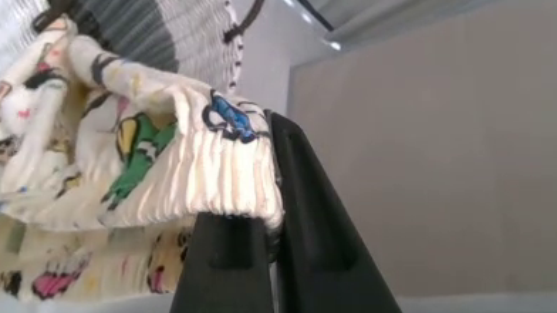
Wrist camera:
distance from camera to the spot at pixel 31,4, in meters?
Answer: 0.419 m
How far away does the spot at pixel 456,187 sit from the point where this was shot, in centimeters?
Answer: 107.7 cm
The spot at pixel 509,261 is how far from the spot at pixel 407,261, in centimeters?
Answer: 19.6 cm
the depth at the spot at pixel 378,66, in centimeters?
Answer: 137.2 cm
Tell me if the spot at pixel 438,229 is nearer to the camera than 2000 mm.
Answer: yes
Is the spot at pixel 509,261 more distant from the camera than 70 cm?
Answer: yes
